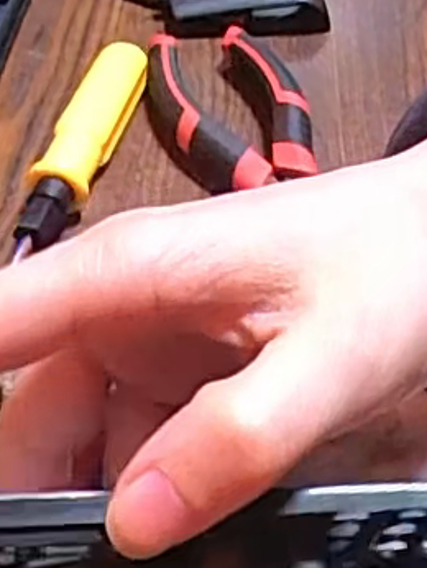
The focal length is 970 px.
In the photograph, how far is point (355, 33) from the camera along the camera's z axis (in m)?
0.411

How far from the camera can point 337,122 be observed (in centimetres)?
36.7

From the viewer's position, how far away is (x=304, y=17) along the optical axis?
15.81 inches

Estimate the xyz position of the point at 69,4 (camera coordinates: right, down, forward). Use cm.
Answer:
(-6.2, -12.0, 41.0)

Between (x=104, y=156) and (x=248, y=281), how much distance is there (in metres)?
0.167

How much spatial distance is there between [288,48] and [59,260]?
0.243m

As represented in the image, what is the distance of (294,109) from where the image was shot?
1.132 feet

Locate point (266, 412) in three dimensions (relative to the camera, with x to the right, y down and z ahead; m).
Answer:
(0.008, 0.020, 0.155)

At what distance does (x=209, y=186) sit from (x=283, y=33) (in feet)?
0.343

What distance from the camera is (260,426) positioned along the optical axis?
0.153m

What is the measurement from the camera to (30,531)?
0.162 meters

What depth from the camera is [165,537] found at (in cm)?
15.7

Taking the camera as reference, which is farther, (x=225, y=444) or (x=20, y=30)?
(x=20, y=30)

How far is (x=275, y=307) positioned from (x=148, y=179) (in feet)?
0.554

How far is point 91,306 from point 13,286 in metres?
0.015

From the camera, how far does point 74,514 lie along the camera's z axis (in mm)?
164

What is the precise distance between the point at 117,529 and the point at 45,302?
4.5cm

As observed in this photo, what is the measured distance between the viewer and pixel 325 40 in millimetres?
405

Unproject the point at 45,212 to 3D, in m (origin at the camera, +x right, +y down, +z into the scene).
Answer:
(-0.052, -0.023, 0.304)
